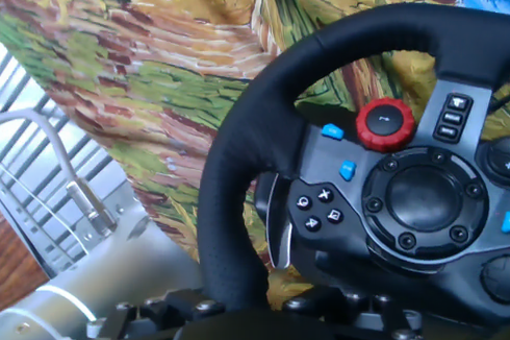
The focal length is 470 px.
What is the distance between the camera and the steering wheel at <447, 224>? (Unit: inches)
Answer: 10.3 in
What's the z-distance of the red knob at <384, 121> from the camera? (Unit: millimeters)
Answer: 289 mm
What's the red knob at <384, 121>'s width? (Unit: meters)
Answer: 0.034 m
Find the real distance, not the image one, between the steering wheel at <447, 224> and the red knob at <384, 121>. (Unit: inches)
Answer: 2.8 in
